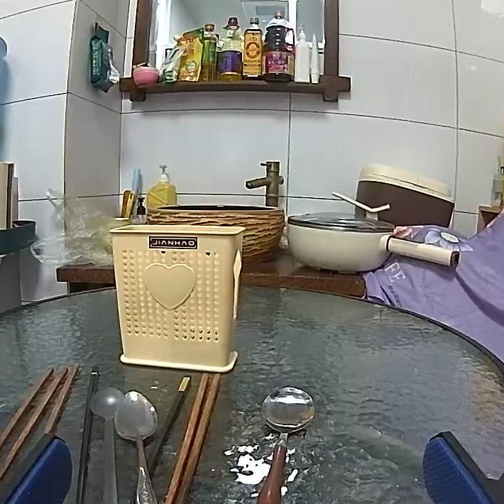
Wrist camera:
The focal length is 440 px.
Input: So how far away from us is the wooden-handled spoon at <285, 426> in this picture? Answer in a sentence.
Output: As far as I can tell, the wooden-handled spoon at <285, 426> is 37 cm from the camera.
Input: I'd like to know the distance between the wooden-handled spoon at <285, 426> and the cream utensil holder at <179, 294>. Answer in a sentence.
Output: Going straight from the wooden-handled spoon at <285, 426> to the cream utensil holder at <179, 294> covers 19 cm.
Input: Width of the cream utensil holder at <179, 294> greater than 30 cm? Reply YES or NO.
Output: NO
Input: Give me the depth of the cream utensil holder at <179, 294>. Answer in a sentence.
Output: Looking through the camera, the cream utensil holder at <179, 294> is about 47 cm away.
